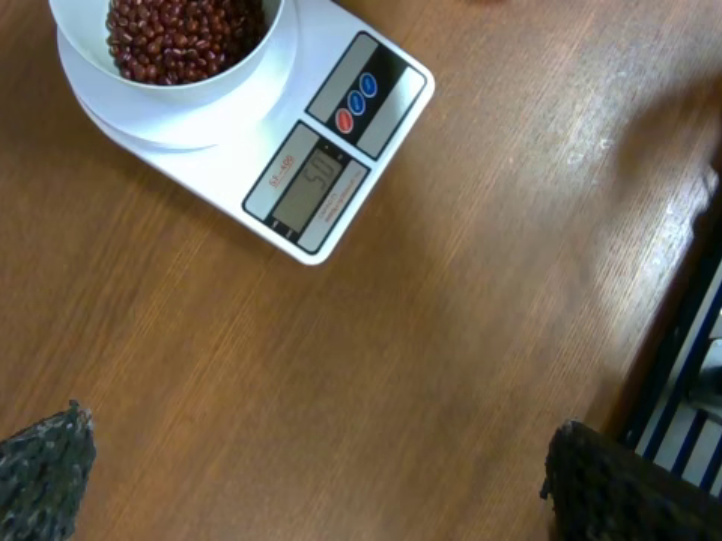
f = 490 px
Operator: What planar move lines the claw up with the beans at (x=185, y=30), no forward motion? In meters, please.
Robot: Left by 0.080 meters and up by 0.074 meters.
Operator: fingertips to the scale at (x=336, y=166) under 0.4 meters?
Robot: Yep.
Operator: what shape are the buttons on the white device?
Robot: the buttons are round.
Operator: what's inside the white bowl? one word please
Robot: beans
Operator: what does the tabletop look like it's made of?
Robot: wood, or a wood-look surface
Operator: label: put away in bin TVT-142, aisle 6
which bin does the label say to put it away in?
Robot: bin TVT-142
